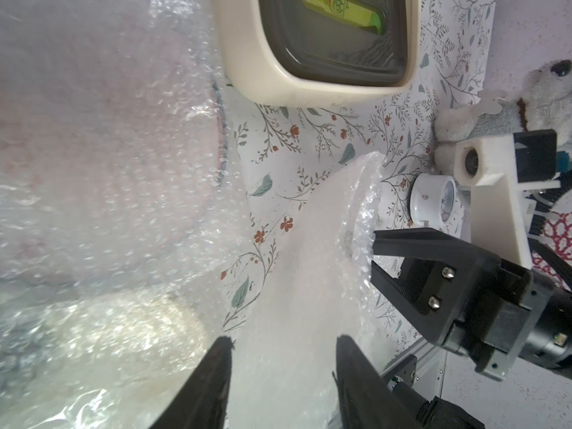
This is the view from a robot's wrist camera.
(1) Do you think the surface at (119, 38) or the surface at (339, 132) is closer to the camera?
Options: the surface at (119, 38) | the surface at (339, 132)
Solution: the surface at (119, 38)
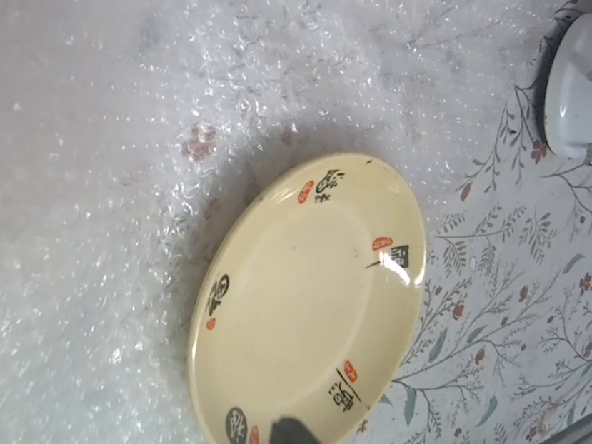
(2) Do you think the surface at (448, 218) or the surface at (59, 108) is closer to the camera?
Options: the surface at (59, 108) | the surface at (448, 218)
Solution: the surface at (59, 108)
